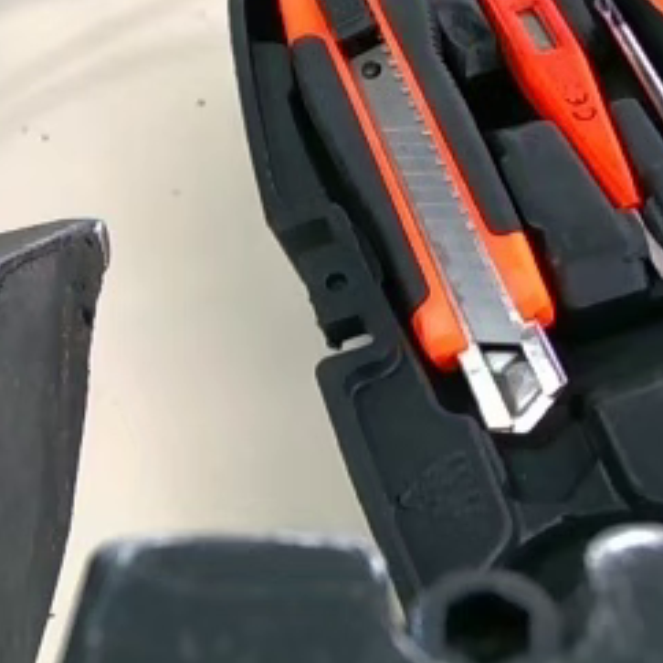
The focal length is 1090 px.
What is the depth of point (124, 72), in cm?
32.2
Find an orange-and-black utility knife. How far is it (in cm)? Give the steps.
Location: (395, 127)
Opposite edges: (357, 205), (486, 152)
Span in the image = √((486 − 357)² + (205 − 152)²) = 139 px
Physical span ≈ 3.1 cm
Depth = focal length × physical span ÷ span in the image = 1090 × 3.1 ÷ 139 = 24.3 cm
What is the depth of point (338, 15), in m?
0.266
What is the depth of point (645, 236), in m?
0.237
